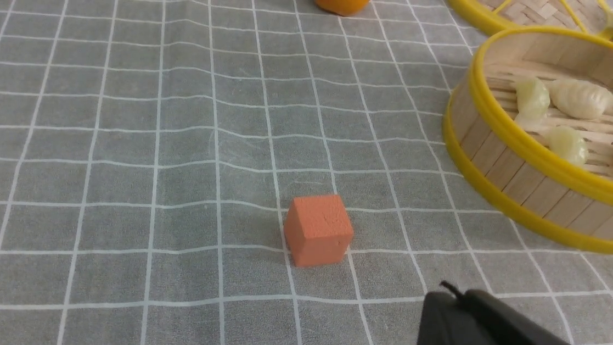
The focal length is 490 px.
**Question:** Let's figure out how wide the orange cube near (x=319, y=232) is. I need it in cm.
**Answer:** 4.8 centimeters

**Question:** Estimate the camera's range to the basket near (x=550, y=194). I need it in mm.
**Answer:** It's roughly 374 millimeters from the lens.

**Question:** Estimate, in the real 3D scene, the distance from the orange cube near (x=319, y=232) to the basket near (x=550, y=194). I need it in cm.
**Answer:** Just about 18.7 centimeters.

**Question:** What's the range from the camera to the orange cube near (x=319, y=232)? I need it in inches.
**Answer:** Its depth is about 12.8 inches.

